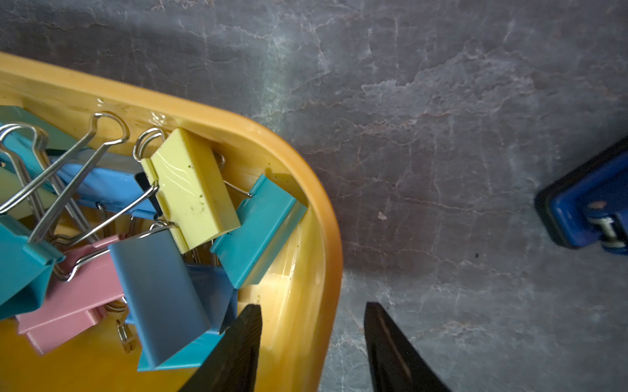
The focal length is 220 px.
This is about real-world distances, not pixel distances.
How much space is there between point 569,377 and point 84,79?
291mm

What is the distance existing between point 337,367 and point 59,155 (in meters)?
0.203

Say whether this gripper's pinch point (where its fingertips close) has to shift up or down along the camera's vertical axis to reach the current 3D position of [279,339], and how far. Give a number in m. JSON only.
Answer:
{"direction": "down", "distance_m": 0.040}

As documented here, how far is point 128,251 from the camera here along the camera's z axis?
3.80 inches

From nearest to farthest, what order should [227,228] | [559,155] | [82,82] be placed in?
[82,82]
[227,228]
[559,155]

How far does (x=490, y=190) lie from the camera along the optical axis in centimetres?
13.4

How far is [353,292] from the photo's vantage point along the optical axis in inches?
5.68

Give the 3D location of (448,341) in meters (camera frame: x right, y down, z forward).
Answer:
(0.091, 0.091, 0.145)

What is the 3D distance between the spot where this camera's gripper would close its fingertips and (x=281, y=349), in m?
0.070

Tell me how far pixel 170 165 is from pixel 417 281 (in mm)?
156

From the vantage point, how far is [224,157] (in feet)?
0.430

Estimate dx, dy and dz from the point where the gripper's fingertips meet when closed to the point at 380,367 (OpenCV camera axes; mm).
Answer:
(27, 12, -11)

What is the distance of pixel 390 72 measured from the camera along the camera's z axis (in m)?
0.130

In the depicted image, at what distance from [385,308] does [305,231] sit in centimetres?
7.2

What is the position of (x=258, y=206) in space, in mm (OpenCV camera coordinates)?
(-28, 7, 120)

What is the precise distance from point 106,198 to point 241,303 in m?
0.100

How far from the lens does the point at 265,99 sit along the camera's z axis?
0.442ft

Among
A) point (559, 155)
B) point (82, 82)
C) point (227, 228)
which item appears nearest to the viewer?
point (82, 82)

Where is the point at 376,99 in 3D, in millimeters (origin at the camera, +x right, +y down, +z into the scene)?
(40, -52, 132)

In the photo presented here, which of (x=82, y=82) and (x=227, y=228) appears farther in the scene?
(x=227, y=228)

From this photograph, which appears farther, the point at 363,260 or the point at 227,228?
the point at 363,260

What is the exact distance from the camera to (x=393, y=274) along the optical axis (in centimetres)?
14.2

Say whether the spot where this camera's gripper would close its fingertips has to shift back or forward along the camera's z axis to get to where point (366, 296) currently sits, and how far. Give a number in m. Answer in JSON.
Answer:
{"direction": "forward", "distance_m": 0.049}

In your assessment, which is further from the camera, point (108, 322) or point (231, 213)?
point (108, 322)

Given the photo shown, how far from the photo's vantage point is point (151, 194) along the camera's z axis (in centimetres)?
11.9

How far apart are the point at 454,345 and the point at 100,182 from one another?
0.234m

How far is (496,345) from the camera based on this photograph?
0.471 feet
